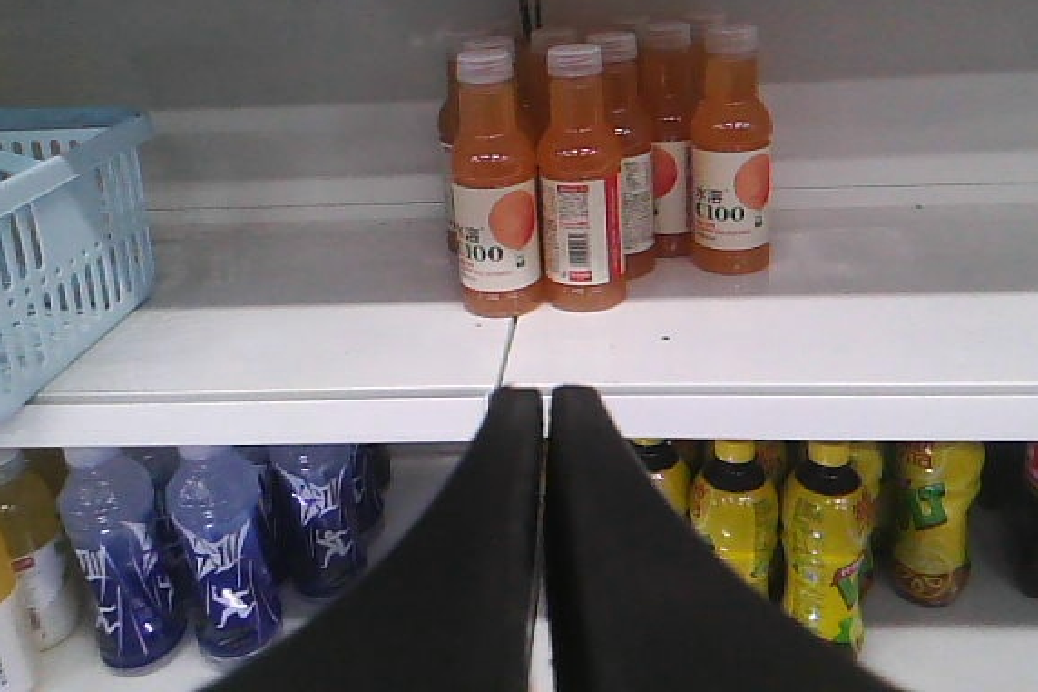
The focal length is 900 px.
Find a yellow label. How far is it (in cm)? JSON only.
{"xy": [824, 527], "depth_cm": 66.7}
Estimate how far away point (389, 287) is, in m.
0.750
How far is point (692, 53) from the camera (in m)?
0.736
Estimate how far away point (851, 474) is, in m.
0.670
